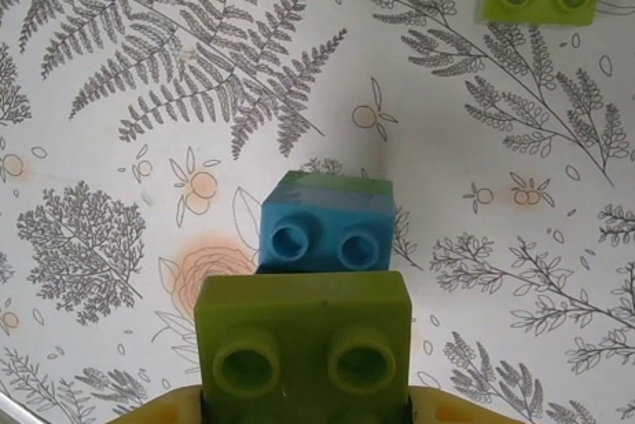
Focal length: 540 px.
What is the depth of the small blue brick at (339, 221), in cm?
10.4
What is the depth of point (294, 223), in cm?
10.3
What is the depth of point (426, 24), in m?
0.182
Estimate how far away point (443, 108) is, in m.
0.188
